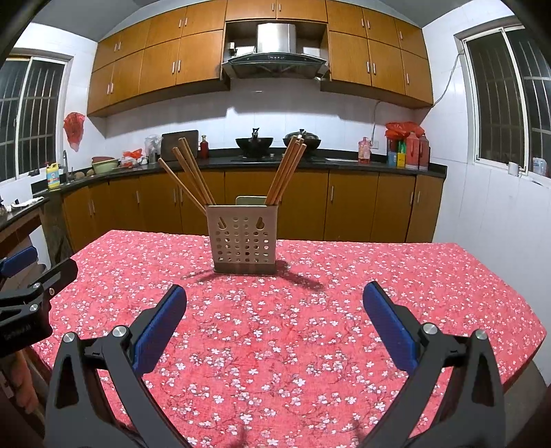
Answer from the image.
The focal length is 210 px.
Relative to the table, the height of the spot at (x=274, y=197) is 6.3 in.
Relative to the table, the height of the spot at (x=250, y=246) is 2.4 in.
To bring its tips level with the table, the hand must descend 6.5 in.
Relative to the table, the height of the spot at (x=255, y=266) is 0.7 in.
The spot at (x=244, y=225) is 4.1 in above the table.
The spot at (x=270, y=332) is 0.0 in above the table.
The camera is 9.6 in above the table.
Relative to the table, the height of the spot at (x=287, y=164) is 8.5 in.
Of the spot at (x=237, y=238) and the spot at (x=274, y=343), the spot at (x=237, y=238) is higher.
